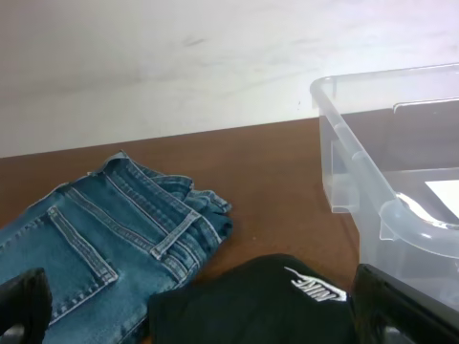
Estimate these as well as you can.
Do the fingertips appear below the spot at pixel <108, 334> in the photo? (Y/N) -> N.
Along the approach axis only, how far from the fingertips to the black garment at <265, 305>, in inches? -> Along where the gripper points, the separation between its tips and the black garment at <265, 305> is 4 inches.
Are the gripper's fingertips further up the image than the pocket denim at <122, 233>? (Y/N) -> N.
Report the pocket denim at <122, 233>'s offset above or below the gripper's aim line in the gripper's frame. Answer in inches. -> For the arm to point straight at the pocket denim at <122, 233>, its up/down shift in the gripper frame is 5 inches down.
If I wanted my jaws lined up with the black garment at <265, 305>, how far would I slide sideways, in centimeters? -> To line the gripper up with the black garment at <265, 305>, it needs to move 5 centimeters right.
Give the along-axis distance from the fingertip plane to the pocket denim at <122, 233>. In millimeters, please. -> Depth-wise, along the approach, the pocket denim at <122, 233> lies in front of the fingers by 197 millimeters.
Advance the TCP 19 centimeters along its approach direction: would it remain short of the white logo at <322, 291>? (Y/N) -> N
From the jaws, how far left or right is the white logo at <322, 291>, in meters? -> The sideways correction needed to align the end effector with the white logo at <322, 291> is 0.09 meters right.
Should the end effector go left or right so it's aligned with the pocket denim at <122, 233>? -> To center on the pocket denim at <122, 233>, the arm must translate left.
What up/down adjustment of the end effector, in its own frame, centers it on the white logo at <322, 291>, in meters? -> The TCP, moving up or down in the gripper's own frame to center on the white logo at <322, 291>, needs to go 0.10 meters down.
